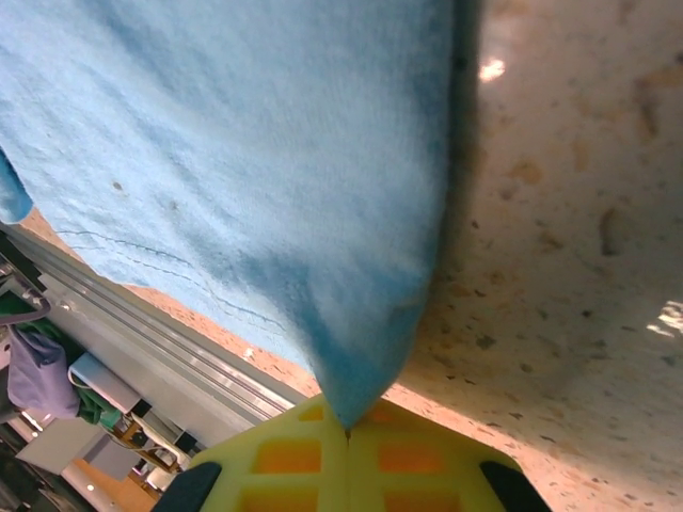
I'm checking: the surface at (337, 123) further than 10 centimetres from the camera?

No

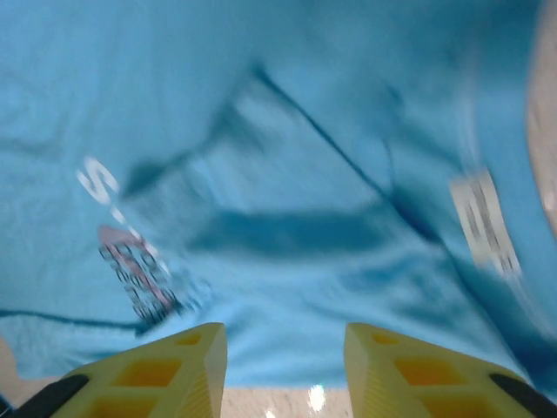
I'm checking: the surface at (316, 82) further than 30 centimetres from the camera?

No

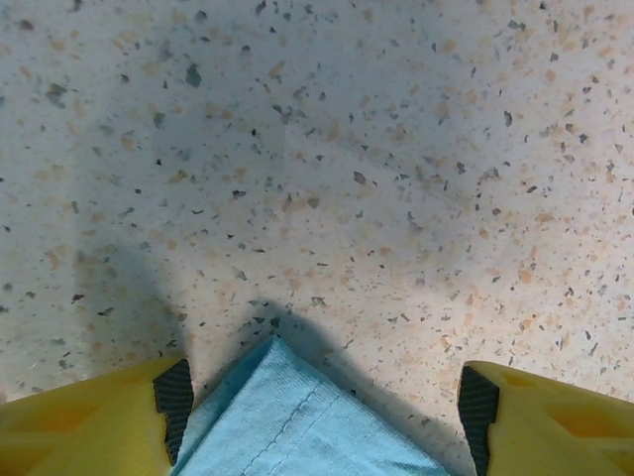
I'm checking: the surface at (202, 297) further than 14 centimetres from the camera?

No

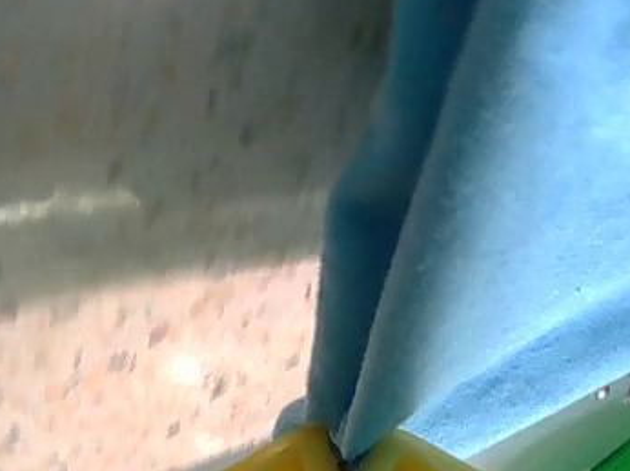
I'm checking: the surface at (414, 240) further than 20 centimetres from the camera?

No

